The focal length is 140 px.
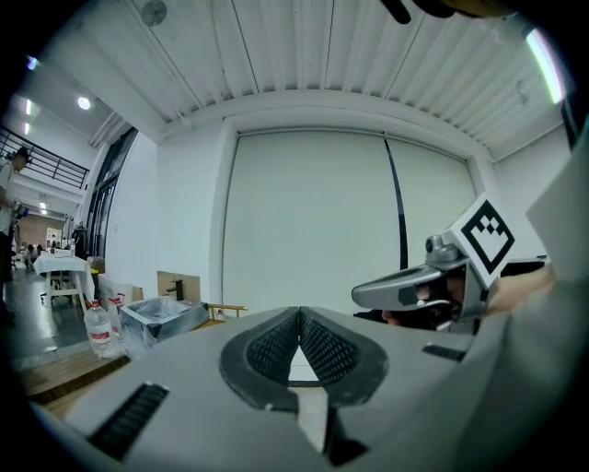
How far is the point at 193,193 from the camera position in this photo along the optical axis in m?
1.137

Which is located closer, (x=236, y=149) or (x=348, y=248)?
(x=348, y=248)

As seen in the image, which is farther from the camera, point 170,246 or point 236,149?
point 236,149

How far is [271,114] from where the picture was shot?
1.190 m

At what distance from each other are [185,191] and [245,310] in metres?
1.268

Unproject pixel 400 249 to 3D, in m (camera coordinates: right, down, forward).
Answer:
(1.006, 0.131, 1.132)

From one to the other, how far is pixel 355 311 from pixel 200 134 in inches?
100.04

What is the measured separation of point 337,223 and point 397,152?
3.737ft

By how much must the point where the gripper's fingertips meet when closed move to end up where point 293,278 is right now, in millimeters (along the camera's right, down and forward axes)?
(-27, 320, 1054)

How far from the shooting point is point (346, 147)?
1.296 metres

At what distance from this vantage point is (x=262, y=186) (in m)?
1.286

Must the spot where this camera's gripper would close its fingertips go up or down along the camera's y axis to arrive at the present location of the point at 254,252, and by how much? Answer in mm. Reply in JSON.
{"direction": "down", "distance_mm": 95}

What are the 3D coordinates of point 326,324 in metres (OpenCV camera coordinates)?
(0.019, 0.055, 0.077)

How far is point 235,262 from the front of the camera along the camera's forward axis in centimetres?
120.7

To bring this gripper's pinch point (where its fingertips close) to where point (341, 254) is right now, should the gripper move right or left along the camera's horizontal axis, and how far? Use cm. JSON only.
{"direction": "right", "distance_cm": 39.9}

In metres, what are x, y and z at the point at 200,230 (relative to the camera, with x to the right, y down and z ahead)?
(-0.839, -0.042, 1.082)

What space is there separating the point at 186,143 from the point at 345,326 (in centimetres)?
214.5

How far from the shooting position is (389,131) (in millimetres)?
1179

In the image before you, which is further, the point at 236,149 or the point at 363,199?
the point at 236,149

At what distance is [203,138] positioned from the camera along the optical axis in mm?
1224

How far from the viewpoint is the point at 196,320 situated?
2.646 ft

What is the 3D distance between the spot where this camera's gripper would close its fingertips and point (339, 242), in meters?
1.137

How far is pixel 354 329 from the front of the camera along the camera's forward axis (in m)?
0.065

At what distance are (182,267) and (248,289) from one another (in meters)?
0.651

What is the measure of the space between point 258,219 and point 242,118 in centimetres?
119.2
